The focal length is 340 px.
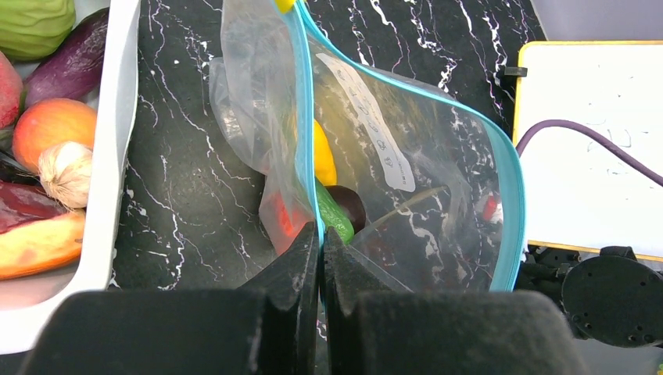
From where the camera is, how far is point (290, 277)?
0.285 feet

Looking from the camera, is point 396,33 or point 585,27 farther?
point 585,27

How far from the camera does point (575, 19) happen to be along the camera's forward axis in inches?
21.71

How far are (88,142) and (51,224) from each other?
67 mm

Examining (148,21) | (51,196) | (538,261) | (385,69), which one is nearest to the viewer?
(51,196)

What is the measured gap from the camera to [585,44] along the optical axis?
1.562 ft

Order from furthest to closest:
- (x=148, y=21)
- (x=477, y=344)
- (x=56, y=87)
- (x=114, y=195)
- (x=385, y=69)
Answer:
(x=385, y=69) > (x=148, y=21) > (x=56, y=87) > (x=114, y=195) > (x=477, y=344)

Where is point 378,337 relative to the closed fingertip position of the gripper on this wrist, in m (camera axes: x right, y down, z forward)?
(0.007, -0.005, -0.118)

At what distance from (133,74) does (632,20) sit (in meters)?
0.662

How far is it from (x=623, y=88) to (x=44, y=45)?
2.168 ft

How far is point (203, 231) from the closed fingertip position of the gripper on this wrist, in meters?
0.243

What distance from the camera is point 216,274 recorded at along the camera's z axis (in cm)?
35.6

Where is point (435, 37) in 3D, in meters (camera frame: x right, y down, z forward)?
(0.158, -0.220, 0.481)

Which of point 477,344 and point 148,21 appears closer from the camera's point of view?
point 477,344

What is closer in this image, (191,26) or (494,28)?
(191,26)

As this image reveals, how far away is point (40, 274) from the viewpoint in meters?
0.249

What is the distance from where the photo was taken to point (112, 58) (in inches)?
8.27

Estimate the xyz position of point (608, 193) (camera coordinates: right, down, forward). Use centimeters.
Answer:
(37.7, 0.3, 44.4)

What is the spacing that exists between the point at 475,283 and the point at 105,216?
30.1cm

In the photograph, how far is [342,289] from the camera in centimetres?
7.8

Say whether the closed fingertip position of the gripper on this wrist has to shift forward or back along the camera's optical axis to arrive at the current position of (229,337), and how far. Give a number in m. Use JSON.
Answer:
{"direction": "back", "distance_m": 0.118}

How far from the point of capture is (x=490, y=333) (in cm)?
3.1

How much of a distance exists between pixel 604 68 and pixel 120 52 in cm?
58.4

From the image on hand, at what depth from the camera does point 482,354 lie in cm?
3.0

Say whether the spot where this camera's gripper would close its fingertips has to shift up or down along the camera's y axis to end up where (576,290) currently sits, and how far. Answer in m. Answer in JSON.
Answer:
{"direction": "down", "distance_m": 0.051}

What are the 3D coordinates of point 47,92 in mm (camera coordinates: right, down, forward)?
(-235, -83, 282)

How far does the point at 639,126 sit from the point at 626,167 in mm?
58
